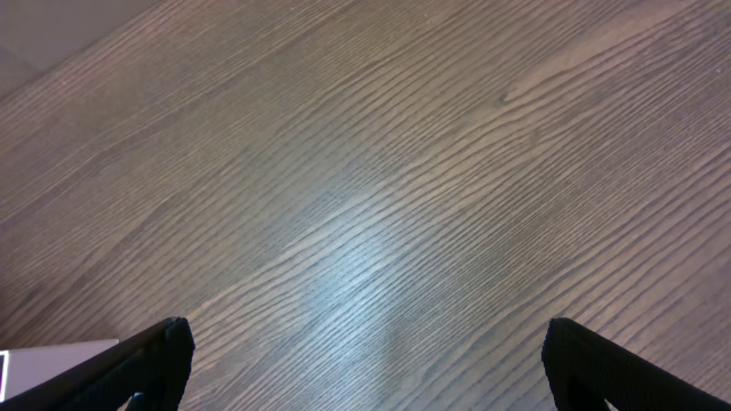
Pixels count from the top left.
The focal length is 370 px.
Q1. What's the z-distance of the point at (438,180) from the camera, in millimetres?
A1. about 367 millimetres

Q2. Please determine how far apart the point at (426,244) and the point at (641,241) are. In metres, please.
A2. about 0.191 metres

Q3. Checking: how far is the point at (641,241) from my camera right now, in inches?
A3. about 13.0 inches

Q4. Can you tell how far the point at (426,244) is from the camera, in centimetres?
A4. about 35.1 centimetres

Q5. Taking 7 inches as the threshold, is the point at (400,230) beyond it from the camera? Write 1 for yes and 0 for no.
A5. 1

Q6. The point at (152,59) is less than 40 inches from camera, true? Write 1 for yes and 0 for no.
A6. 1

